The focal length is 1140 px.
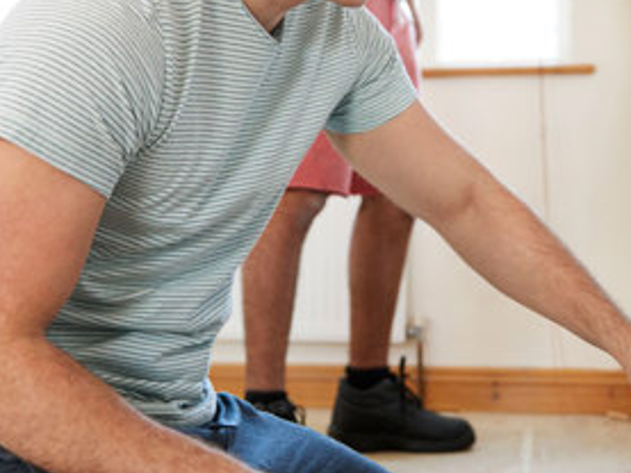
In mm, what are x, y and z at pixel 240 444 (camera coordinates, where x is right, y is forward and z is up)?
(-73, 1149, -203)

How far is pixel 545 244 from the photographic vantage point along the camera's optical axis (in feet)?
3.66

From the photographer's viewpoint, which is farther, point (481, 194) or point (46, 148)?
point (481, 194)

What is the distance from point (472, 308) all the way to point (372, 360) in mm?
737

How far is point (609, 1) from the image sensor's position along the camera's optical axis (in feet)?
9.25

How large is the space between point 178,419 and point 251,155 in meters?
0.25

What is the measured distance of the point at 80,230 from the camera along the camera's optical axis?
2.68 ft

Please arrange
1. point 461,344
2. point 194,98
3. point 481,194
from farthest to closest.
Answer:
point 461,344, point 481,194, point 194,98

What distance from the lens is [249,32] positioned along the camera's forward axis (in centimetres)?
99

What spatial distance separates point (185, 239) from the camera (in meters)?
1.02

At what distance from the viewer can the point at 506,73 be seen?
2867 millimetres

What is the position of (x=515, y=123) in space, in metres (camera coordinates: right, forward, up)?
(0.51, 2.87, 0.29)

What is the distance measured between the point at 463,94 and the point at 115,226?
202 cm

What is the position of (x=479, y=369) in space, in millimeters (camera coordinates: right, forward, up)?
(408, 2860, -328)

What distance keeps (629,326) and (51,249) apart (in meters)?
0.53

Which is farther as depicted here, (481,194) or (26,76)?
(481,194)

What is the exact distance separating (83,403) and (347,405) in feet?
4.76

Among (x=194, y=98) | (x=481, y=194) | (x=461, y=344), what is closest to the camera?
(x=194, y=98)

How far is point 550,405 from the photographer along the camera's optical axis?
2.81 metres

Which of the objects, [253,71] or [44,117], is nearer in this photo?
[44,117]

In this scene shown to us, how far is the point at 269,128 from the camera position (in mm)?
1049

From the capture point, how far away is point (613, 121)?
282 centimetres

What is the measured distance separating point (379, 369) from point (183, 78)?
4.41ft
